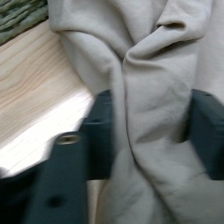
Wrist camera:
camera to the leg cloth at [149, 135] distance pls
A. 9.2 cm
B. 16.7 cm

A

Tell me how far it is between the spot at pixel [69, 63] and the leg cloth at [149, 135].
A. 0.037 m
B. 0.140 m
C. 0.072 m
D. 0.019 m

C

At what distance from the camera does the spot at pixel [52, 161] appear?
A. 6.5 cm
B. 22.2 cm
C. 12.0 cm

A

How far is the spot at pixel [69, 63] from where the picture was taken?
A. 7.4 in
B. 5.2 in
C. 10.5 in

B

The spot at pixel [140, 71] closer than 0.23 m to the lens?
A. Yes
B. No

A

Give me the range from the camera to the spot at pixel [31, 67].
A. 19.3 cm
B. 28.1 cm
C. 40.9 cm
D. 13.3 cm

D

